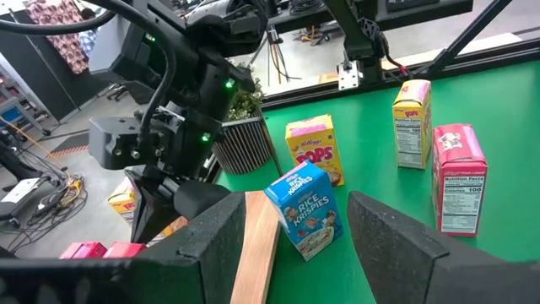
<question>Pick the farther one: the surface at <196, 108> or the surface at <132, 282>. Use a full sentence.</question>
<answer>In this photo, of the surface at <196, 108> and the surface at <132, 282>, the more distant one is the surface at <196, 108>.</answer>
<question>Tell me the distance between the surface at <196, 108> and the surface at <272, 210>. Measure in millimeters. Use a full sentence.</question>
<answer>The 3D distance between the surface at <196, 108> and the surface at <272, 210> comes to 210 mm.</answer>
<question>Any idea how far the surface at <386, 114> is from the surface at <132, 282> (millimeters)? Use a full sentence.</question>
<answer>The segment joining the surface at <386, 114> and the surface at <132, 282> has a length of 621 mm.</answer>
